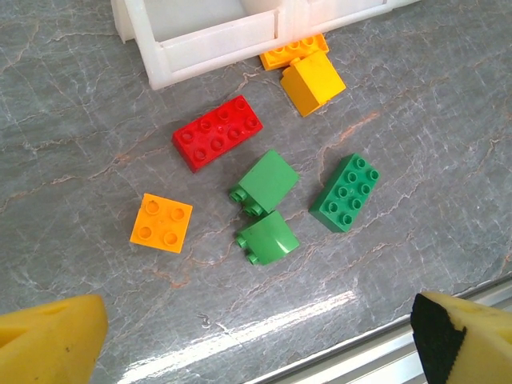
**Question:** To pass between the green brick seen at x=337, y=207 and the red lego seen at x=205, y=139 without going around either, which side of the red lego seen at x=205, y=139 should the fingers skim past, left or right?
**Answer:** right

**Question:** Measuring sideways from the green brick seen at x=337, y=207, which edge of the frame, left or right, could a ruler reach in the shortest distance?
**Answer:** right

